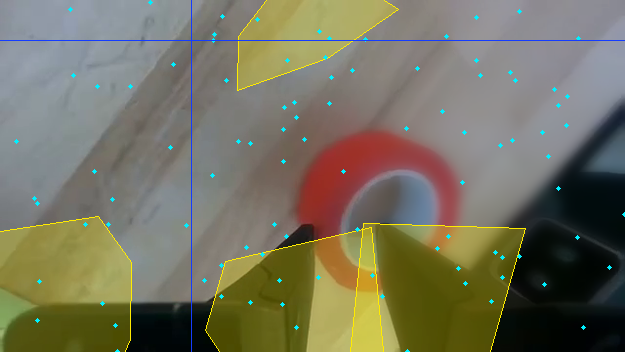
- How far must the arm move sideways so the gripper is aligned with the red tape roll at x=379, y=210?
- Maybe 0.019 m right.
